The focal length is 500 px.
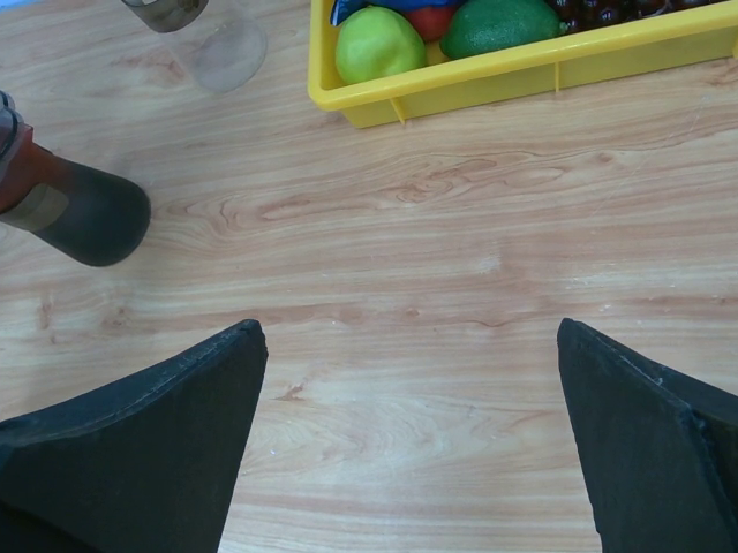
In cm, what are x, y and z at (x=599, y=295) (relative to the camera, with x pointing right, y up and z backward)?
(15.8, -1.3, -32.6)

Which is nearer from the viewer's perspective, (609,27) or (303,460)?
(609,27)

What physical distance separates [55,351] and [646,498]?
52.2 cm

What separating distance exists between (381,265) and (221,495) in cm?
28.0

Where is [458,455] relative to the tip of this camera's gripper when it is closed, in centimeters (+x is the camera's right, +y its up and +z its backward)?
(5.4, -10.4, -18.0)

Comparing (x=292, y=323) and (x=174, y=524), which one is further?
(x=292, y=323)

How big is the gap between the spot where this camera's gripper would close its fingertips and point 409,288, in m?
0.229

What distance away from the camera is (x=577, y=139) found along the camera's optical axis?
36.3cm

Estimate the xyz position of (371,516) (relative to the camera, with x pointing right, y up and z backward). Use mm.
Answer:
(3, -164, -339)

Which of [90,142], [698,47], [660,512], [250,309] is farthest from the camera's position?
[90,142]

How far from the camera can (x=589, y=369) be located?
117 mm

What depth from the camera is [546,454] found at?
0.311 metres

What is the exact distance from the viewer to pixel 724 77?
1.103ft

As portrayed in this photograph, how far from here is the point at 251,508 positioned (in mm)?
371

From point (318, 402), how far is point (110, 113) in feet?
1.330

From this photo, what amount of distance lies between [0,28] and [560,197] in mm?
748

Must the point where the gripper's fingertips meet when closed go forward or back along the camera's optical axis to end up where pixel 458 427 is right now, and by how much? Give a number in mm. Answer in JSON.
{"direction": "forward", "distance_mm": 186}

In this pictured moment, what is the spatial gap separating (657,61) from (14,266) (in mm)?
623

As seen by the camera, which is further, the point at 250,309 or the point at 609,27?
the point at 250,309

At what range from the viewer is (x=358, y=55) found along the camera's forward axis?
0.375m

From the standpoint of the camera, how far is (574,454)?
30.4 centimetres

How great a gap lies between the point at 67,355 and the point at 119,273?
0.087m

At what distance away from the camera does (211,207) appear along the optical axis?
468 millimetres

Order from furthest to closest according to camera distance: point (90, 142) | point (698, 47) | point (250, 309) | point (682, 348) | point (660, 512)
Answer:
point (90, 142)
point (250, 309)
point (698, 47)
point (682, 348)
point (660, 512)

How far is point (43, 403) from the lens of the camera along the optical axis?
18.49 inches

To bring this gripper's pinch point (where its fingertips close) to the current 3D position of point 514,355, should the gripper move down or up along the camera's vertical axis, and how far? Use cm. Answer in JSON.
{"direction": "down", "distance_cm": 3.7}

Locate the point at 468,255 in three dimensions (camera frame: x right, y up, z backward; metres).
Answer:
(0.076, 0.016, -0.368)
